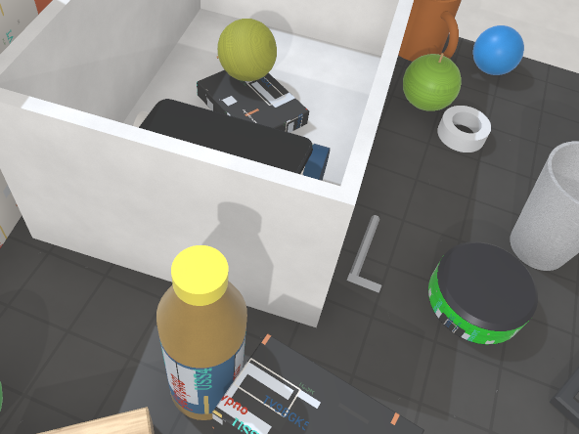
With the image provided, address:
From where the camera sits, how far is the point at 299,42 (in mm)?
696

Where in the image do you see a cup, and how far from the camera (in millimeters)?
(564, 218), 470 millimeters

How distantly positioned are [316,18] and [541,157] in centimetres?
30.0

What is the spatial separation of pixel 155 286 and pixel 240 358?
146 millimetres

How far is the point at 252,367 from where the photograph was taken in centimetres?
37.9

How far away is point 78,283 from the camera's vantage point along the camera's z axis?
48.4 cm

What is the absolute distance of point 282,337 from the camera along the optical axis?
0.474 metres

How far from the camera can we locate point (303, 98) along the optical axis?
639mm

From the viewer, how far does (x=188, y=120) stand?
509 millimetres

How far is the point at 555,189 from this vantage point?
0.463 meters

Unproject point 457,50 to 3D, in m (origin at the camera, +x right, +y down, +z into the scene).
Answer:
(0.210, -0.208, 0.722)

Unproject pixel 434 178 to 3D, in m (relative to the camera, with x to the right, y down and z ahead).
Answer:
(0.149, -0.040, 0.593)

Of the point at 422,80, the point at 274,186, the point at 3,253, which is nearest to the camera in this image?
the point at 274,186

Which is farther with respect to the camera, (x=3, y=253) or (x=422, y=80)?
(x=422, y=80)

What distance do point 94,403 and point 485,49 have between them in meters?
0.550

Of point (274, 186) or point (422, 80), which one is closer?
point (274, 186)

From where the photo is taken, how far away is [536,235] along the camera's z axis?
50.7 cm

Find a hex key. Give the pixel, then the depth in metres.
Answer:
(362, 256), 0.519 metres

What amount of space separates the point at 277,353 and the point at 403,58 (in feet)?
1.476

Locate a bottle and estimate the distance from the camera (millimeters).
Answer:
(201, 330), 321 millimeters
